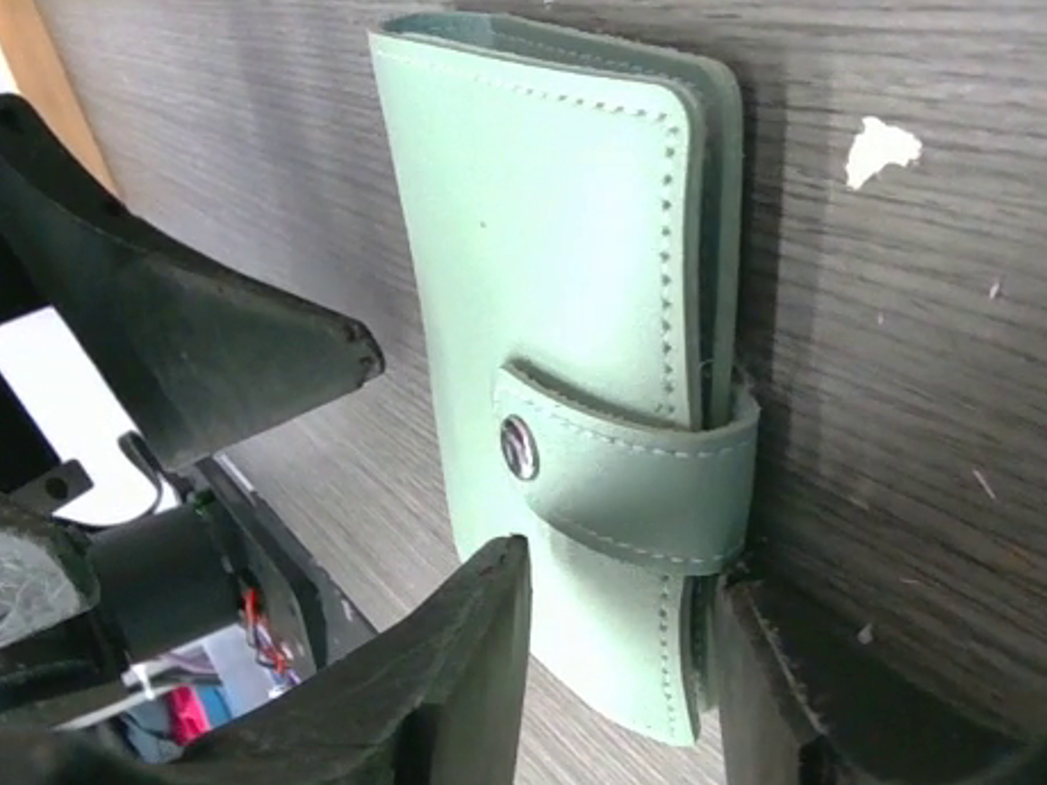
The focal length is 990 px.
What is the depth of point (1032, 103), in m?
0.088
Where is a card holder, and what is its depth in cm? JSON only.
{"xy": [567, 130], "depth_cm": 11.9}
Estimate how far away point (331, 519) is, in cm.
34.4
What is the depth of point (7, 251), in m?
0.236
